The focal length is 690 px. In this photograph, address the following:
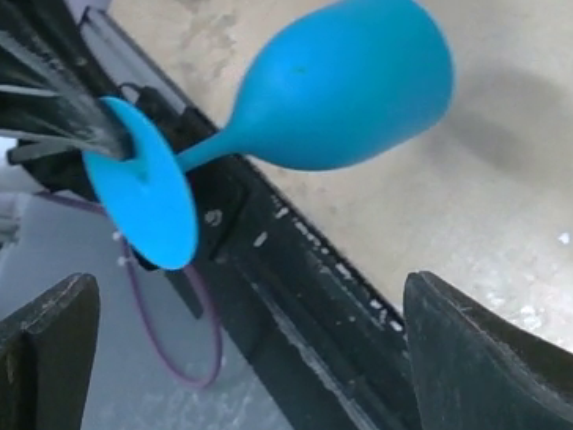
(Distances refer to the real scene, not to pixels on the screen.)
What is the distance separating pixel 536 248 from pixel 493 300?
3.8cm

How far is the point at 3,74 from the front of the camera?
0.268 m

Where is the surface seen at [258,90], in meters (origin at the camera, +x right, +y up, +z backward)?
(-0.012, 0.055, -0.301)

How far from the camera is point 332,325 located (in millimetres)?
459

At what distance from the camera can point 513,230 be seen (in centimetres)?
37.7

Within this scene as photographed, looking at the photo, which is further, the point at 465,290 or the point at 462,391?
the point at 465,290

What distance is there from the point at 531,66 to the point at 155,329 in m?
0.386

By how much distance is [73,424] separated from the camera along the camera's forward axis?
4.96 inches

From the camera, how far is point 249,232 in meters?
0.531

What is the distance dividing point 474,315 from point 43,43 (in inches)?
8.01

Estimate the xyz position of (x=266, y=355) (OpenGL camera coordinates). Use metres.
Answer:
(-0.015, -0.102, -0.496)

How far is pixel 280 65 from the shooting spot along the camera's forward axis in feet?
0.988

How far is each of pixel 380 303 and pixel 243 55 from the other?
9.84 inches

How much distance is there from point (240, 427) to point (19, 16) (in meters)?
0.353

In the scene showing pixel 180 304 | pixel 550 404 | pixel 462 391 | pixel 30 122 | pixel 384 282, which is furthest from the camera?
pixel 180 304

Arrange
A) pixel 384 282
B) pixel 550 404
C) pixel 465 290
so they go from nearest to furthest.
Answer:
pixel 550 404 < pixel 465 290 < pixel 384 282

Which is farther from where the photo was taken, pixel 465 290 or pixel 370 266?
pixel 370 266

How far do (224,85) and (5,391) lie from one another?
51.0cm

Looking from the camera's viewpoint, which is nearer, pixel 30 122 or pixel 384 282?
pixel 30 122

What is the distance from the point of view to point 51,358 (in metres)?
0.111

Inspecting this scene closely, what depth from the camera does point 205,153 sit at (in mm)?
287

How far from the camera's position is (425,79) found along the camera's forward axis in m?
0.327

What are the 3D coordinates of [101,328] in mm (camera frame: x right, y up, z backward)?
(-184, -113, -672)
